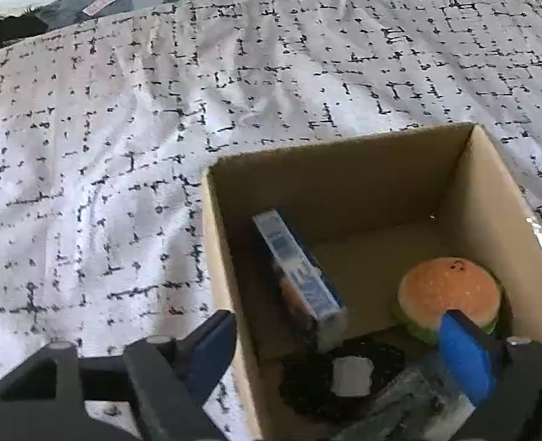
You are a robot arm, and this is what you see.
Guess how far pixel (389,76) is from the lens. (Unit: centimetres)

41.3 centimetres.

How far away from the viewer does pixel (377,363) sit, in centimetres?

24.6 centimetres.

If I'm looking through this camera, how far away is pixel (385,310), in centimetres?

27.7 centimetres.

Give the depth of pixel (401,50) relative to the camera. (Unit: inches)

16.9 inches.

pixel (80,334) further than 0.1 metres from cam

Yep.

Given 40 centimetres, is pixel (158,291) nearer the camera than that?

Yep.

